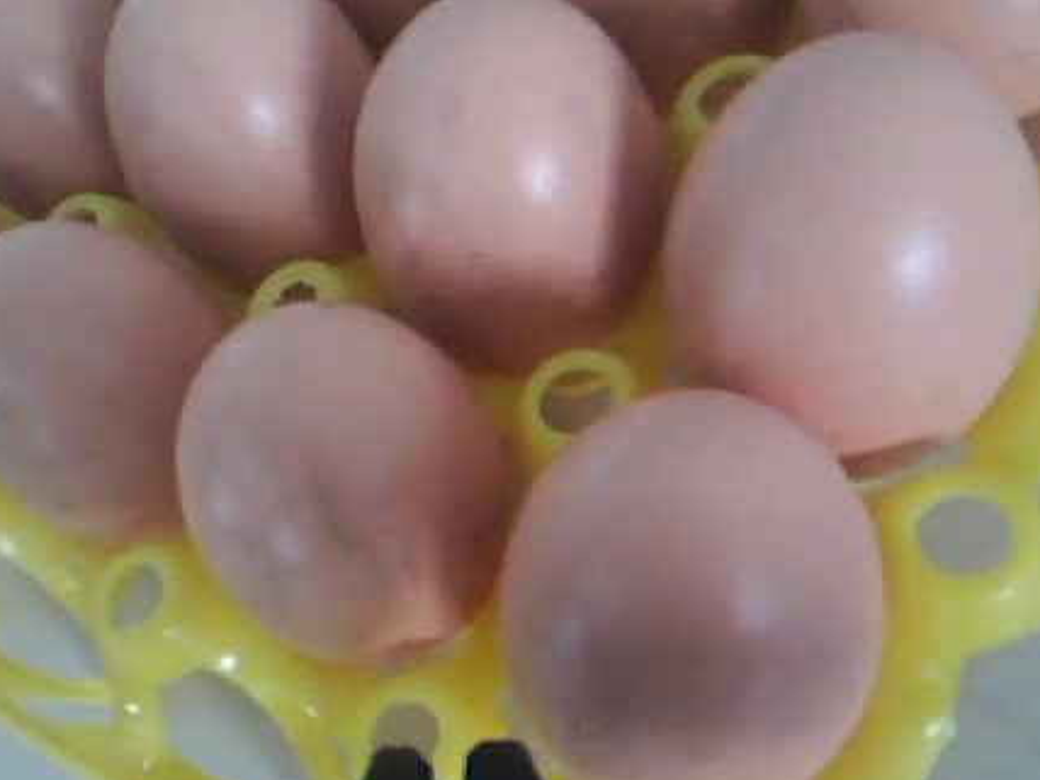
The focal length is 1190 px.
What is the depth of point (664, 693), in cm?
12.7
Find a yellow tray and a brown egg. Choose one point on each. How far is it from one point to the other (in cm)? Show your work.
Yellow tray: at (100, 718), depth ≈ 19.3 cm
Brown egg: at (343, 462), depth ≈ 14.7 cm
Offset in the image plane ≈ 5.8 cm
Depth offset = 19.3 − 14.7 = 4.6 cm
Distance = √(offset in the image plane² + depth offset²) = √(5.8² + 4.6²) = 7.4 cm
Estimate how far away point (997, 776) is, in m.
0.17
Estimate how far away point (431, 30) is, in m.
0.16
